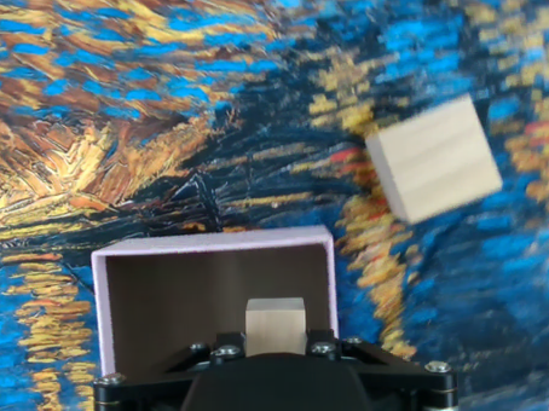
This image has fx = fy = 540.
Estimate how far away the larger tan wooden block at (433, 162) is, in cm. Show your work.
Physical size ≈ 6.2 cm
Edge pixels: (415, 116), (452, 208)
Apparent size = √((452 - 415)² + (208 - 116)²) = 99 px
Distance from the camera = focal length · physical size / apparent size = 540 · 6.2 / 99 = 33.8 cm
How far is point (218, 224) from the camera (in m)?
0.400
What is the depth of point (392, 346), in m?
0.405
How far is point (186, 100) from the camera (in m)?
0.395
